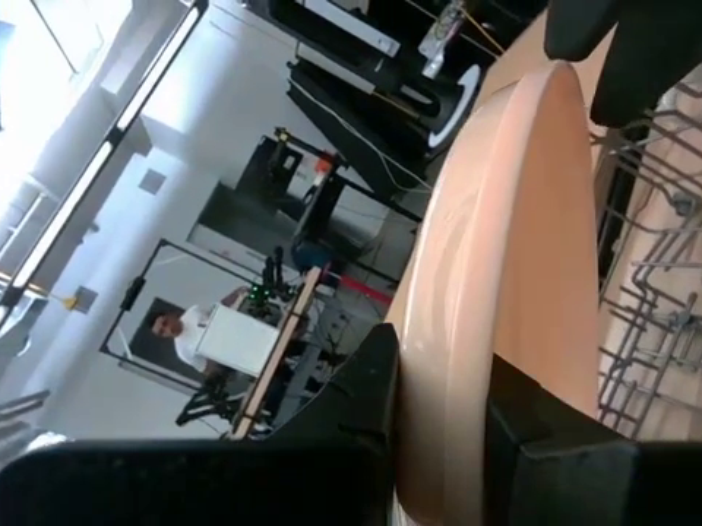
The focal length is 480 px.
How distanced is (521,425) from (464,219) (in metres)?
0.04

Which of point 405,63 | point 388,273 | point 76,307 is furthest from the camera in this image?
point 76,307

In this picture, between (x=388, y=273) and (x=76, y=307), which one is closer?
(x=388, y=273)

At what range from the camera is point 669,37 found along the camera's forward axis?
0.15 m

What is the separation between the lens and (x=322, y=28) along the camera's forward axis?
2047mm

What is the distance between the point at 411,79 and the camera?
84.14 inches

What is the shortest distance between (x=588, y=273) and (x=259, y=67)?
15.083 feet

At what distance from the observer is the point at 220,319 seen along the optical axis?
3.02m

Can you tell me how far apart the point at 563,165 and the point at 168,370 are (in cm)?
395.2

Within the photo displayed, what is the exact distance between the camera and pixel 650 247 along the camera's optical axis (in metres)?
0.50

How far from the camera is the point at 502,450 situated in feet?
0.20

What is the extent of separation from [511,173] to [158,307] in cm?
388.4

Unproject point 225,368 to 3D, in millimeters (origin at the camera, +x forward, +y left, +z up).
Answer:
(3203, 831, -709)

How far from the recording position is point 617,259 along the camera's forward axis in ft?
1.74

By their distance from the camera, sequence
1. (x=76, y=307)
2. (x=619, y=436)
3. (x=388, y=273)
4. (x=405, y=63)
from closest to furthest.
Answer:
(x=619, y=436) → (x=405, y=63) → (x=388, y=273) → (x=76, y=307)

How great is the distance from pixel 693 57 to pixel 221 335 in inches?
120.41

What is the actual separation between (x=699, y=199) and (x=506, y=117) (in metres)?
0.48

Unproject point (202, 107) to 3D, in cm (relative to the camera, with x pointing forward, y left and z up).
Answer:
(439.1, 134.7, 142.0)

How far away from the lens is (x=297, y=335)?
3.25m

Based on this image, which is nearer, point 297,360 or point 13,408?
point 297,360

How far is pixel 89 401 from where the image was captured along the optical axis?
4397mm

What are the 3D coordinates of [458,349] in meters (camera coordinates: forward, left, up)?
(0.074, -0.017, -0.014)

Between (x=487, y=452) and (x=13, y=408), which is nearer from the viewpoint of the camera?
(x=487, y=452)
